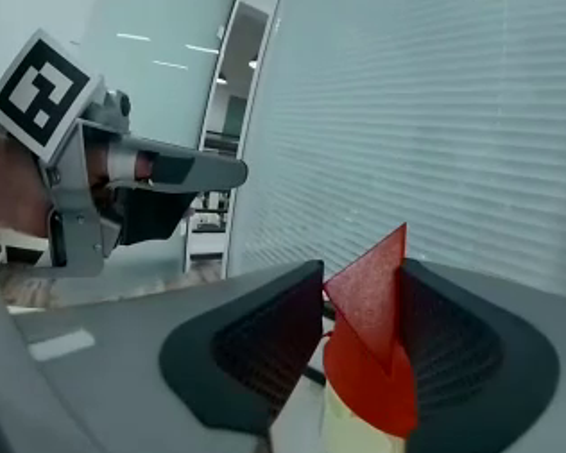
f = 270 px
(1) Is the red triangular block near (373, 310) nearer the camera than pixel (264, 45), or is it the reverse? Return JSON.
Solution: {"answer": "red triangular block near (373, 310)"}
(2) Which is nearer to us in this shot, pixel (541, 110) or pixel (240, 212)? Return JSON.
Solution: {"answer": "pixel (541, 110)"}
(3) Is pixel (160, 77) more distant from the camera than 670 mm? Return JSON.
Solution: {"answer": true}
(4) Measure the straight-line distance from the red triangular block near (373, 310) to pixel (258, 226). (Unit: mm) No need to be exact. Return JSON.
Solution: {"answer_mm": 873}
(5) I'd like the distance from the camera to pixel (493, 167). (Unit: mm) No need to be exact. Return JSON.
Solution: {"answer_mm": 314}
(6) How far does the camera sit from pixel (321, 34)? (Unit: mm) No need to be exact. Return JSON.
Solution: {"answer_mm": 643}
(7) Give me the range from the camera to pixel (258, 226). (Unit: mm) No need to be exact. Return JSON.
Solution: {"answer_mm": 973}
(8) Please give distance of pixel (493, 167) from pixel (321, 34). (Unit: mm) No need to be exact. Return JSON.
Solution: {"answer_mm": 619}
